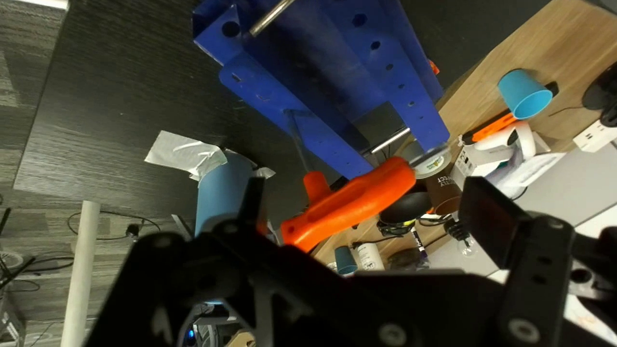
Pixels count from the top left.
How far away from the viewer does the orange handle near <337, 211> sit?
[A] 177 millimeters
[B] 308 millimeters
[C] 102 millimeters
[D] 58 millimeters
A
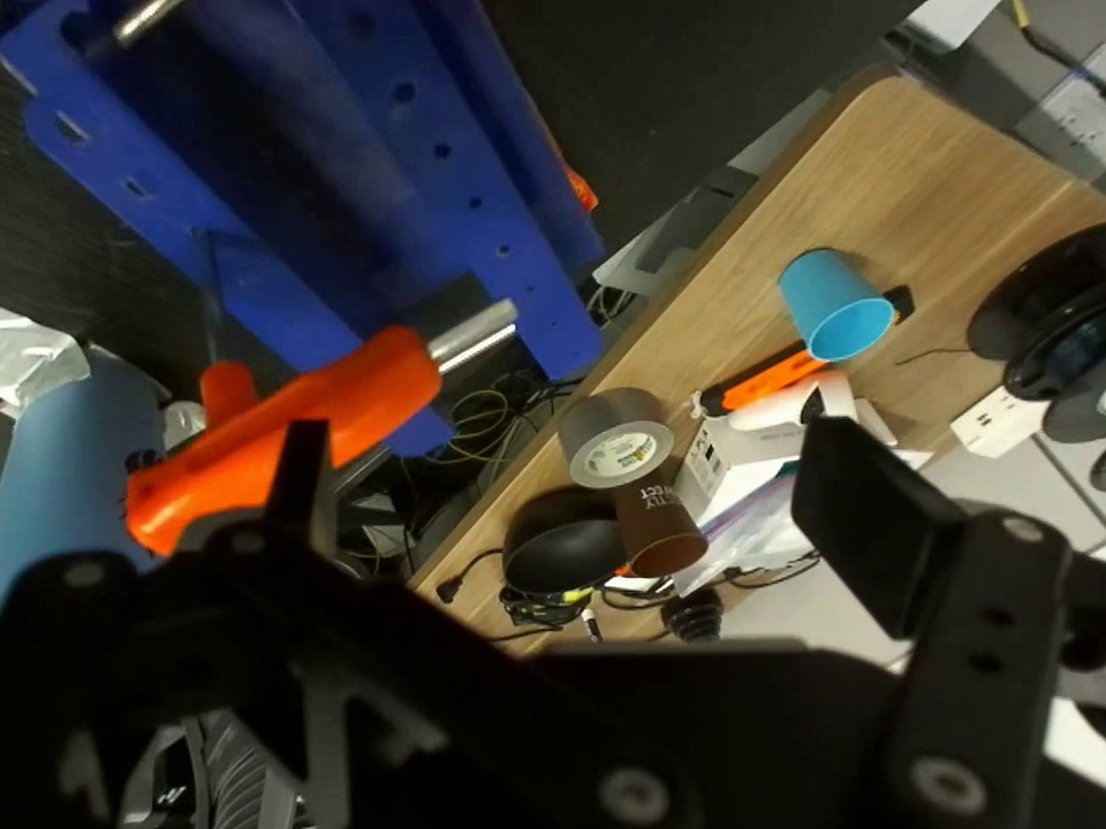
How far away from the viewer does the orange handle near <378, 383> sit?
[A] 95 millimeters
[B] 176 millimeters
B
